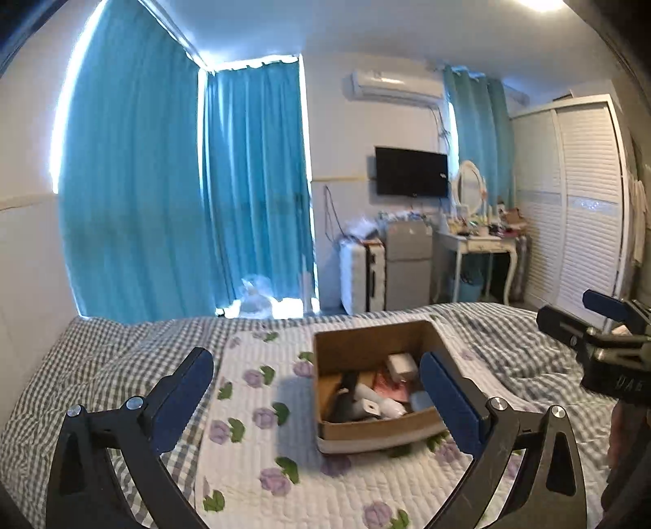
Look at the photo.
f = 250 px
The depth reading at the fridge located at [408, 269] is 1.87 meters.
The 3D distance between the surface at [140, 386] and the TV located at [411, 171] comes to 2.29 meters.
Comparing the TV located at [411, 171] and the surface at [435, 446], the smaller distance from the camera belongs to the surface at [435, 446].
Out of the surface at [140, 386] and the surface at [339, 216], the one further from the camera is the surface at [339, 216].
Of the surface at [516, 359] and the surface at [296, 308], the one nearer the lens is the surface at [516, 359].
